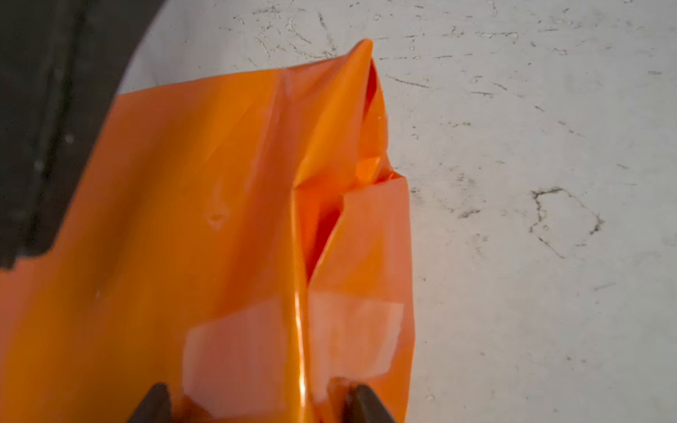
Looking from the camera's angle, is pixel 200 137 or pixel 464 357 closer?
pixel 200 137

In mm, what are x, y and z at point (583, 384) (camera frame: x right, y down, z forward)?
(77, 53, 145)

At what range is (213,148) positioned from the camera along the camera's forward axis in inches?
4.47

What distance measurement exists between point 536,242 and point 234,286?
12.0 centimetres

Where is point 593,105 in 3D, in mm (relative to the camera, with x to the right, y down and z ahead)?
(98, -40, 172)

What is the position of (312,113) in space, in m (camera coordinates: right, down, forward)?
(-0.007, -0.024, 0.099)

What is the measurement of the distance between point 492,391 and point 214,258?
110 mm

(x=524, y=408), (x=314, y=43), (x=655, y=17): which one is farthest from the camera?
(x=314, y=43)

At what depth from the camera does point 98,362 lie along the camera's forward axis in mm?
96

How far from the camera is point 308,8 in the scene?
8.92 inches

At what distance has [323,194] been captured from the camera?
0.091 metres

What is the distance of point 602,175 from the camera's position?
0.536 feet

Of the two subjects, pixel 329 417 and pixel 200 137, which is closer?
pixel 329 417

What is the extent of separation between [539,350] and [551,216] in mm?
47

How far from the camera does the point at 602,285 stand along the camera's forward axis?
0.501 feet

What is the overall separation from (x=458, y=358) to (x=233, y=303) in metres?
0.098

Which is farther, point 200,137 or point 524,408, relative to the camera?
point 524,408

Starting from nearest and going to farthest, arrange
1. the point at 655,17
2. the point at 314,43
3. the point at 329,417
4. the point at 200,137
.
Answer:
the point at 329,417 < the point at 200,137 < the point at 655,17 < the point at 314,43

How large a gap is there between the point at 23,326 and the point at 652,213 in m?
0.213

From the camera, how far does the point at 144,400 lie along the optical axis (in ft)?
0.274

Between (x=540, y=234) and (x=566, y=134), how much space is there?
4.1cm

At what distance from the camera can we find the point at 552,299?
15.5cm

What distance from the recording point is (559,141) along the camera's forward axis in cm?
17.1
